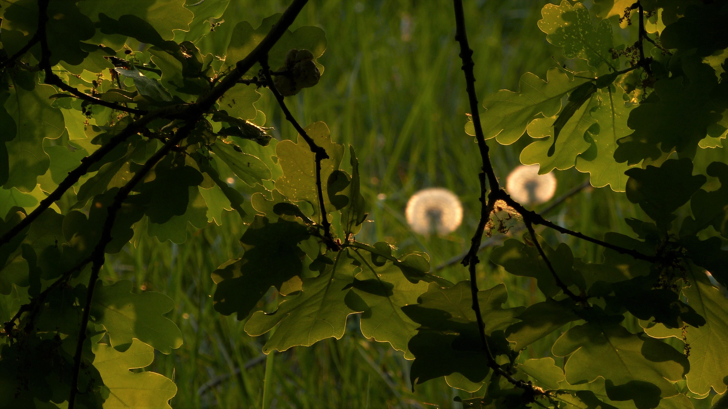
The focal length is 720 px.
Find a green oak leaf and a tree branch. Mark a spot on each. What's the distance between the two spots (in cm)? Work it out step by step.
Green oak leaf: pixel (620, 358), depth: about 46.1 cm
Tree branch: pixel (108, 239), depth: about 47.2 cm
Difference in the image plane: about 34.1 cm
Depth difference = 47.2 - 46.1 = 1.1 cm
Distance = sqrt(difference in the image plane^2 + depth difference^2) = sqrt(34.1^2 + 1.1^2) = 34.1 cm
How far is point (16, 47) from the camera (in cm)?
48.4
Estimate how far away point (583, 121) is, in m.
0.582
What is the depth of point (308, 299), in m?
0.504
